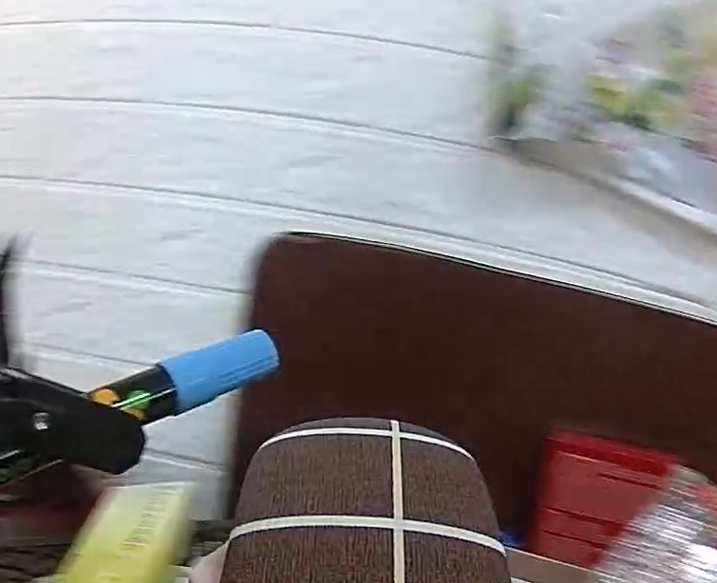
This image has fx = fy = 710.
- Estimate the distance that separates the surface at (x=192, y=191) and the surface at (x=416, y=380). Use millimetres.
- 241 millimetres
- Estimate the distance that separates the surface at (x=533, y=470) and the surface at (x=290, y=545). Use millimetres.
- 451 millimetres
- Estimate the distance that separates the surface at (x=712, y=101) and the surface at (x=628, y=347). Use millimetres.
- 203 millimetres
